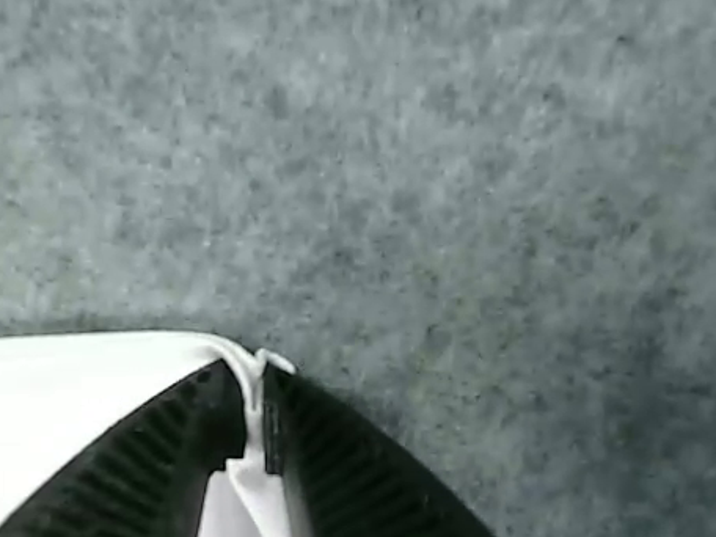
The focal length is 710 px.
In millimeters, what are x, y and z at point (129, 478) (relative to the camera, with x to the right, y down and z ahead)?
(-31, 29, 95)

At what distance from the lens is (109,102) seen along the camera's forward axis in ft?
0.341

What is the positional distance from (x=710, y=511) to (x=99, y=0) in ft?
0.432

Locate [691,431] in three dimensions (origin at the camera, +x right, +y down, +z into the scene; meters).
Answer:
(0.056, 0.028, 0.127)

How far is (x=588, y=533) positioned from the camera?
132 millimetres

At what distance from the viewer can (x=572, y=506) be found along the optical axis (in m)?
0.130

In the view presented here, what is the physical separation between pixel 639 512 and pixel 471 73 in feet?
0.273

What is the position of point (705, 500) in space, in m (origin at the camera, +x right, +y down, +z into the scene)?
(0.061, 0.041, 0.131)

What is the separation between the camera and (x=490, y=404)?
0.404 feet

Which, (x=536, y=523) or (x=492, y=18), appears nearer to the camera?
(x=492, y=18)

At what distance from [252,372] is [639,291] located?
0.209ft

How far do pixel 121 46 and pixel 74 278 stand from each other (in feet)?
0.122

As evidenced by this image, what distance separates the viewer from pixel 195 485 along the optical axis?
102 mm

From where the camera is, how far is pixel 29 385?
0.114 m

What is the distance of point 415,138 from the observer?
0.108m

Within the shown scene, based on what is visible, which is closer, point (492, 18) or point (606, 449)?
point (492, 18)

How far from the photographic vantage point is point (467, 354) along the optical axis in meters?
0.120

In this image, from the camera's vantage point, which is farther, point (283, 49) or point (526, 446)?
point (526, 446)

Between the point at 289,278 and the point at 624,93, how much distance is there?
56 mm

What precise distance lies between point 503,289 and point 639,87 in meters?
0.035

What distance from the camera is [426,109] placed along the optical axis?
107 mm
